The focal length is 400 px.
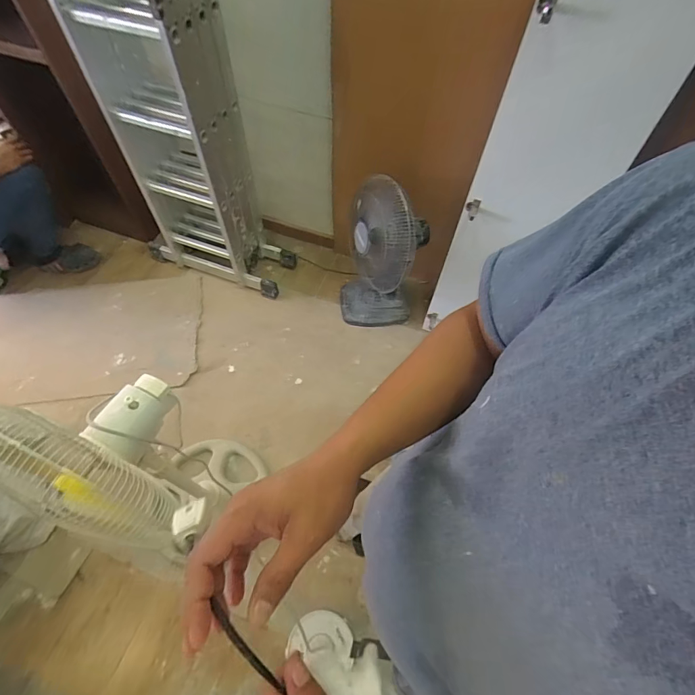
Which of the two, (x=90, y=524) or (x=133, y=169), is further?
(x=133, y=169)

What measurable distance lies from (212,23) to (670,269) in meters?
1.40

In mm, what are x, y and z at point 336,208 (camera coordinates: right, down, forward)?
(-54, -677, 1953)

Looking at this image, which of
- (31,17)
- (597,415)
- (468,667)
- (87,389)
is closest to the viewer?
(597,415)

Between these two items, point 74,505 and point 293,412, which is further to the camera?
point 293,412

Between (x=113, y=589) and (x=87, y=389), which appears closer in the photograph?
(x=113, y=589)

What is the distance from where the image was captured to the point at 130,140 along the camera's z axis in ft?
4.63

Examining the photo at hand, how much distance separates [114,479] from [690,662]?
732 mm

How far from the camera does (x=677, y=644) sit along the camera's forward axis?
169 mm

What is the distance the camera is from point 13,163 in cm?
155.2

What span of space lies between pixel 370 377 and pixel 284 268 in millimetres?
709

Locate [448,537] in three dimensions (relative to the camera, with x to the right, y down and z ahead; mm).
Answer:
(78, 147, 311)

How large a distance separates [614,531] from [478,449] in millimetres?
101

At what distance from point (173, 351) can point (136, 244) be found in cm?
72.6

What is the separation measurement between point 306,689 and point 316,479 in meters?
0.14

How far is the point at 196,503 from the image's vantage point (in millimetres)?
334

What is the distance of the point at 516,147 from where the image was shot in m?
1.19

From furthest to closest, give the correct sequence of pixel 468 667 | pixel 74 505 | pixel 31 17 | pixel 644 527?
pixel 31 17
pixel 74 505
pixel 468 667
pixel 644 527

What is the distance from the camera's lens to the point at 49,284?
194.7 cm

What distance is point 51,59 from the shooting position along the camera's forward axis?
4.107ft

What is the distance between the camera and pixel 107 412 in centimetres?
79.3

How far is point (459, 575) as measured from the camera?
0.29m

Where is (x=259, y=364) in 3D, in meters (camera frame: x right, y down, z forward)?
(-0.367, 0.072, 1.668)
